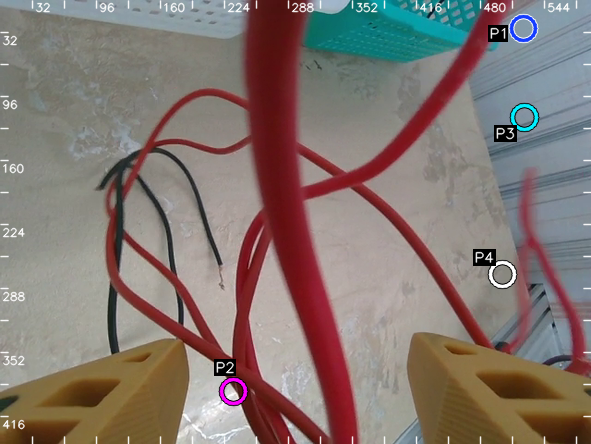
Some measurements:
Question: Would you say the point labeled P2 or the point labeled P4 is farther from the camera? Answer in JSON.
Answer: {"result": "point labeled P4"}

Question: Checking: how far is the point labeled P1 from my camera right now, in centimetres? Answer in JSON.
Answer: {"result_cm": 58.8}

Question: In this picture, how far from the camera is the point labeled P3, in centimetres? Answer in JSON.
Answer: {"result_cm": 61.0}

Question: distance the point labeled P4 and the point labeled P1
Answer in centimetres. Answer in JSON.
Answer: {"result_cm": 40.5}

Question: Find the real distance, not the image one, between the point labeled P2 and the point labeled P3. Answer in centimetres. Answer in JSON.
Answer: {"result_cm": 64.1}

